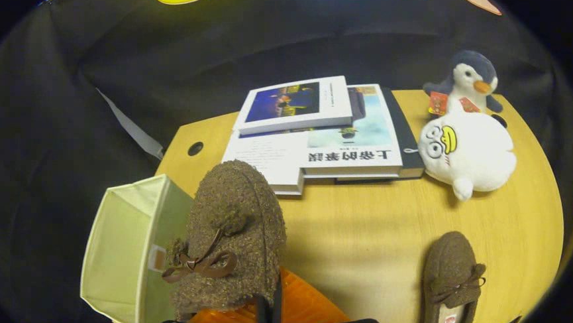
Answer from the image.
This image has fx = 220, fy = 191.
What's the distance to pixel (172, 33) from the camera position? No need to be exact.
Roughly 48cm.
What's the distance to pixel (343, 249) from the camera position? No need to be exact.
Roughly 31cm.
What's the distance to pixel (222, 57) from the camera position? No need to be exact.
Roughly 56cm.
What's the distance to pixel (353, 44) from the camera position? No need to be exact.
Roughly 48cm.
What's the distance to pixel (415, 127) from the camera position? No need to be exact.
Roughly 44cm.
